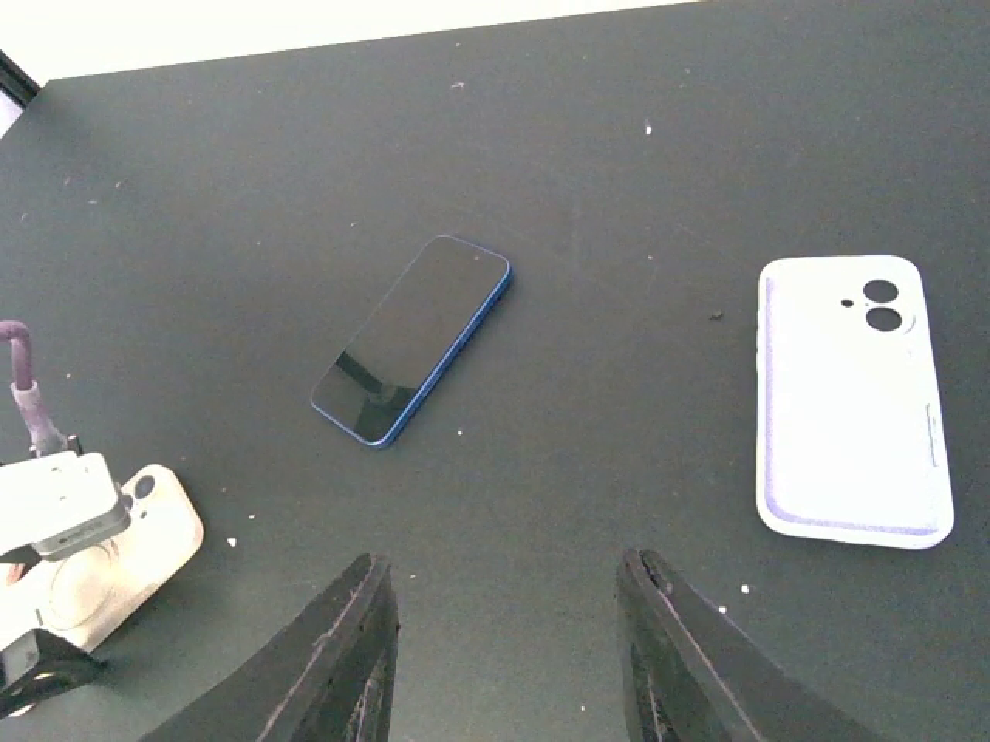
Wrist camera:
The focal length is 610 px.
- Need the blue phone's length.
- about 14.6 centimetres
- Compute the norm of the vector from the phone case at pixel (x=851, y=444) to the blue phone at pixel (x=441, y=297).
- about 24.5 centimetres
